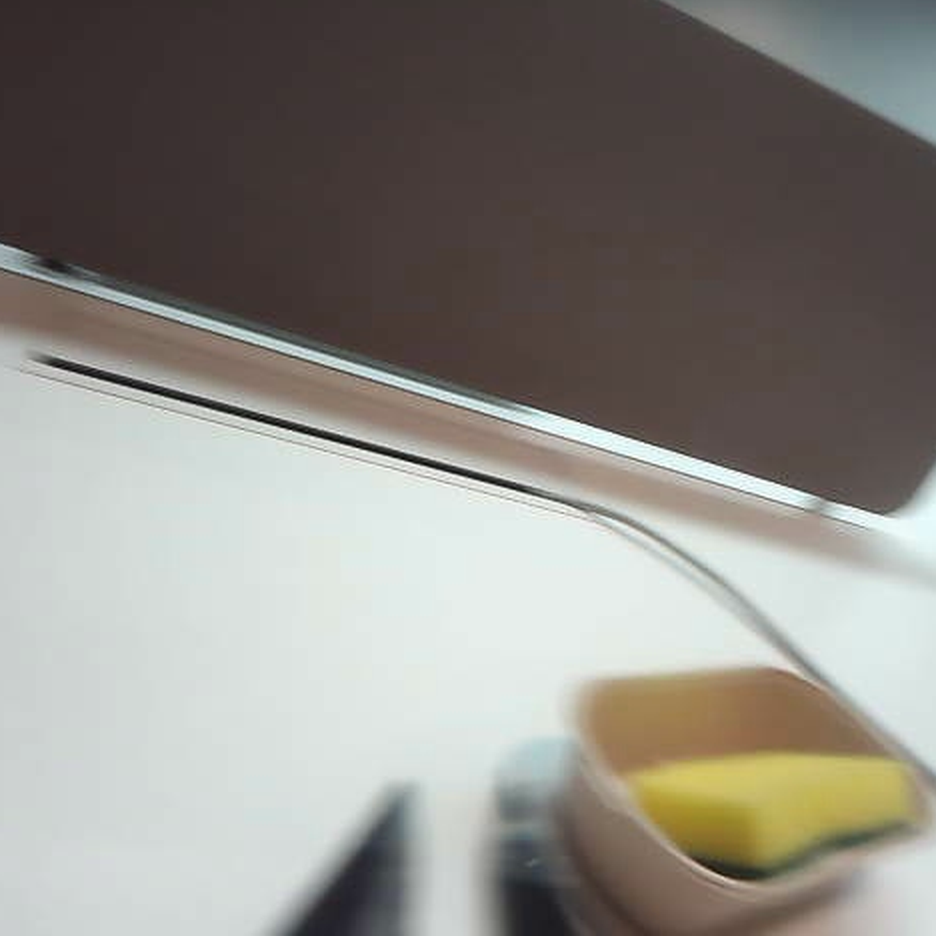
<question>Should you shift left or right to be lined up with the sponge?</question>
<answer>right</answer>
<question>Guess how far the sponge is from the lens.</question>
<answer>33.4 cm</answer>
